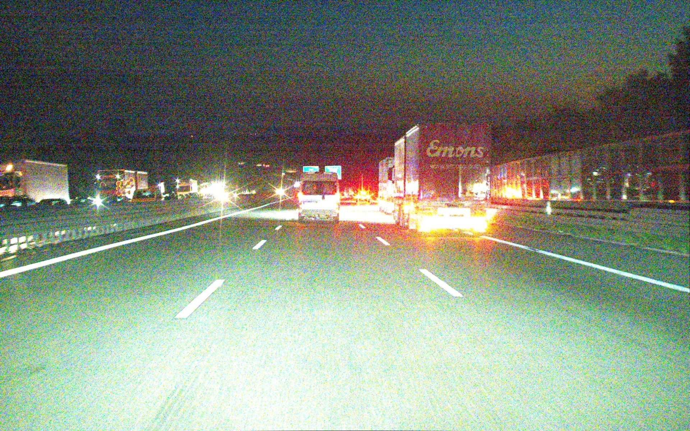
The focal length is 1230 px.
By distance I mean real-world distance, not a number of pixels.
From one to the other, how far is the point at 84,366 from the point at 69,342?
1.54 meters

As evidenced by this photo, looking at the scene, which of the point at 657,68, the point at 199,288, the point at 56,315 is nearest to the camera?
the point at 56,315

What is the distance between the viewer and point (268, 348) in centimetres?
1214

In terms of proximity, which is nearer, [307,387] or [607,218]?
[307,387]

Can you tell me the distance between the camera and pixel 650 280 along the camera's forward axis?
2261 cm

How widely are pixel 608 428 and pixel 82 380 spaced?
4268 mm

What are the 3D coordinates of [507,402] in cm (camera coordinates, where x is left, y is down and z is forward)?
(-123, 141, 913)

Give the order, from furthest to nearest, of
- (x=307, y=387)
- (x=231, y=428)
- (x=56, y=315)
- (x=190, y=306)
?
(x=190, y=306)
(x=56, y=315)
(x=307, y=387)
(x=231, y=428)

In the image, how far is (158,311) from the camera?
1568cm

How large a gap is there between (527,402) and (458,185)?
109 feet

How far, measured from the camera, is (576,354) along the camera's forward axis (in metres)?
12.0

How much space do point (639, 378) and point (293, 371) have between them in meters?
2.95

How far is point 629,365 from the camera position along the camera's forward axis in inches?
439

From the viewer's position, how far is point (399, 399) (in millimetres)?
9230

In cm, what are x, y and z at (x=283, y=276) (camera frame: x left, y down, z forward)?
(109, 119, 2270)

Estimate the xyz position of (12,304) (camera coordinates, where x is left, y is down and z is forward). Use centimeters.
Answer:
(437, 123, 1628)

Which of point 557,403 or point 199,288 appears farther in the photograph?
point 199,288

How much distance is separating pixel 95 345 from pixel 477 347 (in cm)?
382

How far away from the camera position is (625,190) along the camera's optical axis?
1908 inches

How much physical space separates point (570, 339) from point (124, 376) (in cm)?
524

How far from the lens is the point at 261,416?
8445mm

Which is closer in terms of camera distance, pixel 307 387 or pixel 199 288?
pixel 307 387

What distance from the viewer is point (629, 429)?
8149 millimetres
